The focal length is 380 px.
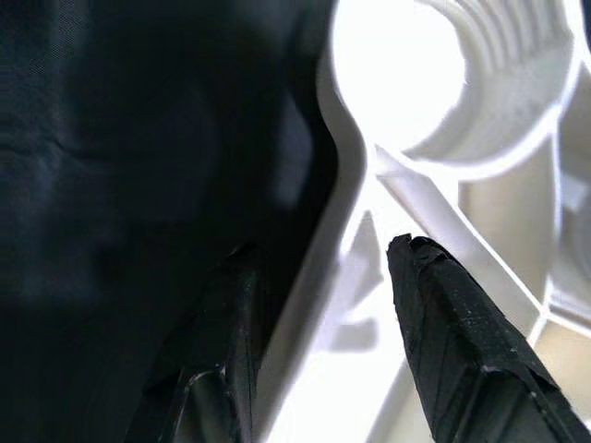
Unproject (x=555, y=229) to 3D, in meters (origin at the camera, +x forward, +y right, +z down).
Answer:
(0.139, 0.099, 0.004)

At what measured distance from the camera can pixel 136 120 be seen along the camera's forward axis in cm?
10.8

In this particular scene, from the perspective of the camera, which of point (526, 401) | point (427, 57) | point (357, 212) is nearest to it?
point (526, 401)

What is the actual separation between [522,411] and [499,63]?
118 millimetres

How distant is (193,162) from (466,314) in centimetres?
8.1

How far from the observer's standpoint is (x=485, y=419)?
2.47 inches

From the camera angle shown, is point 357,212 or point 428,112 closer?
point 357,212

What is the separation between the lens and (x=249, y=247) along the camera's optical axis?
8.2cm

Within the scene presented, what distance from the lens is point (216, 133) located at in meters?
0.108

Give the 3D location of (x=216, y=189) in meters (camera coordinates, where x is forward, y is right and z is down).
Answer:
(0.112, -0.024, -0.009)

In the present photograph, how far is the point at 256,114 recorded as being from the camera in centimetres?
11.4

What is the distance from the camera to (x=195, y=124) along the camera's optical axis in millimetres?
107

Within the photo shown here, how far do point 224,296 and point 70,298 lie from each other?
56mm

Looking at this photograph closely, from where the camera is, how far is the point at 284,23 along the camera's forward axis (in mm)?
117

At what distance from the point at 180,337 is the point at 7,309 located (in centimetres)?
6.4

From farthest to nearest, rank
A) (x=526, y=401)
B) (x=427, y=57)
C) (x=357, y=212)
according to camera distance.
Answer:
1. (x=427, y=57)
2. (x=357, y=212)
3. (x=526, y=401)

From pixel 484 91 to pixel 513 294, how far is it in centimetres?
8.0

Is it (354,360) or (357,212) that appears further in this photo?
(354,360)

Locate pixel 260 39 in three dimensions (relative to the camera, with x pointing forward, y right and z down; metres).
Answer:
(0.114, -0.011, -0.055)

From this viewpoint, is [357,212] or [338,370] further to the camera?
[338,370]

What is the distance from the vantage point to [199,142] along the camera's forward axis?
10.7 centimetres

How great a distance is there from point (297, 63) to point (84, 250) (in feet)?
0.281

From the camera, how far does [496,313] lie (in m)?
0.085
